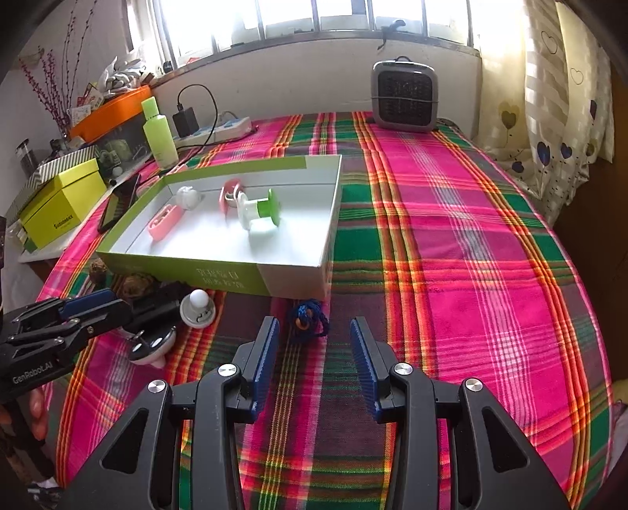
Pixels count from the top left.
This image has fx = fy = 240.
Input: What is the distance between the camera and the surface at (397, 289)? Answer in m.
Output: Close to 0.16m.
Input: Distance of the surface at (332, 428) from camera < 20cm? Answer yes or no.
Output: Yes
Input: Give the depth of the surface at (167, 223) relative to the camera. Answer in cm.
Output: Around 23cm.
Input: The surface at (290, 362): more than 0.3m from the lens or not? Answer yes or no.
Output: No
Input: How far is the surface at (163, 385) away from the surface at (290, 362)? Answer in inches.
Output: I'd say 3in.
